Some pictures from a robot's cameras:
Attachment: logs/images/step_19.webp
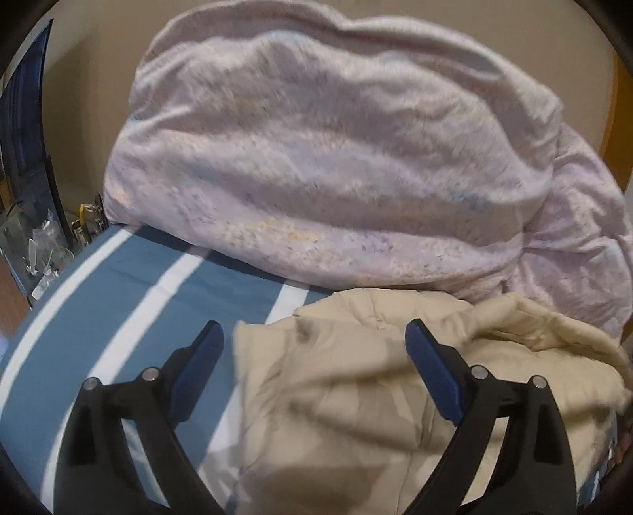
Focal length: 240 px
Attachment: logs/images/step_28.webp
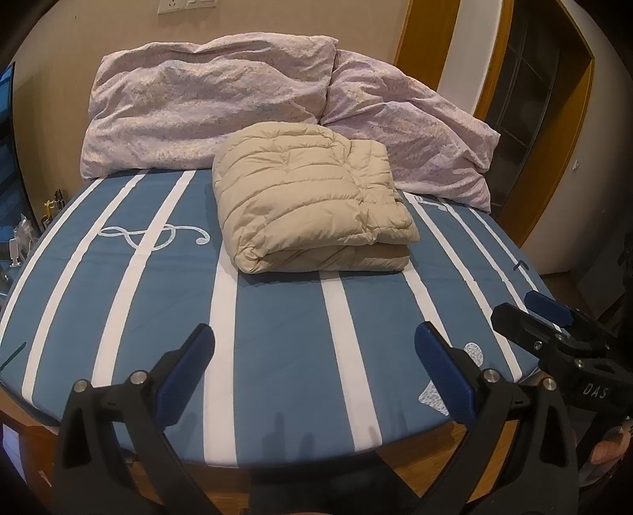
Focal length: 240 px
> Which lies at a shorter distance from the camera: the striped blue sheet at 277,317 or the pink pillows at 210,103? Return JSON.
{"result": "striped blue sheet"}
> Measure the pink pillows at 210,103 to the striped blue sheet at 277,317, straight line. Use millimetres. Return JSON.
{"result_mm": 474}
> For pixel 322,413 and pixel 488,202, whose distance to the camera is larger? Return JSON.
{"result": "pixel 488,202"}
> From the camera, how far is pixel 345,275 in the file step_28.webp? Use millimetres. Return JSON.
{"result_mm": 325}
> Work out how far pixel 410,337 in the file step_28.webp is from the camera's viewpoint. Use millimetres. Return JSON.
{"result_mm": 269}
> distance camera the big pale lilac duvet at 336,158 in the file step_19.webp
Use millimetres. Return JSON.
{"result_mm": 221}
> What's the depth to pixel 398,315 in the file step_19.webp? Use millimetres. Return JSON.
{"result_mm": 215}
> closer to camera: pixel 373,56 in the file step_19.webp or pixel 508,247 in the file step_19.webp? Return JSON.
{"result": "pixel 373,56 in the file step_19.webp"}
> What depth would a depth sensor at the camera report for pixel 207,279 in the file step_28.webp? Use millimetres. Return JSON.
{"result_mm": 276}
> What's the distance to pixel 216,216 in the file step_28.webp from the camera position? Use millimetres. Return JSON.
{"result_mm": 370}
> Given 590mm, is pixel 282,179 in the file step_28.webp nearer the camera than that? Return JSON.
{"result": true}
